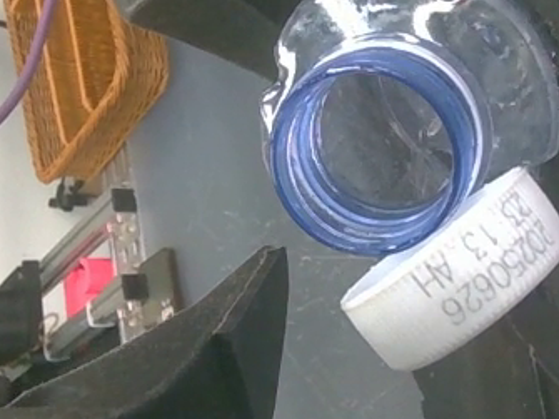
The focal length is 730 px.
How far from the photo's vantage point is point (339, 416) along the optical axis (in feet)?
1.915

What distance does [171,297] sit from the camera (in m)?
0.807

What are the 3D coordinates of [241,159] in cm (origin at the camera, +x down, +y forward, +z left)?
(-5.0, 71.5, 3.5)

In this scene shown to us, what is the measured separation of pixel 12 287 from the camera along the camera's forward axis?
1.100m

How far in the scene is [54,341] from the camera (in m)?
1.042

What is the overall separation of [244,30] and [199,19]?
0.044ft

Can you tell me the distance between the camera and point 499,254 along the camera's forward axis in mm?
114

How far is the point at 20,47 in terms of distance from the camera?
1.057m

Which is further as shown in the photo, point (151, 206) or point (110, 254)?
point (110, 254)

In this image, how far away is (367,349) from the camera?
559 millimetres

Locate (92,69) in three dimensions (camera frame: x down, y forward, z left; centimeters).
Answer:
(-16.7, 88.4, 21.7)

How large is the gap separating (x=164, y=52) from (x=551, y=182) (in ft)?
1.740

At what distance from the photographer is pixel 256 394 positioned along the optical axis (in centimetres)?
13.2

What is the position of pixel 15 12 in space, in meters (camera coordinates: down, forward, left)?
(-0.278, 1.055, 0.365)

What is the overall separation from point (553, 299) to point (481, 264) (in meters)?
0.342

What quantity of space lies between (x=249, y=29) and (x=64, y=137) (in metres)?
0.785

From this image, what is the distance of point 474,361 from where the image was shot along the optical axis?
0.468 metres

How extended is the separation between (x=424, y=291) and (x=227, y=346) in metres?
0.032

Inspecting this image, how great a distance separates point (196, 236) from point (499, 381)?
0.686 m
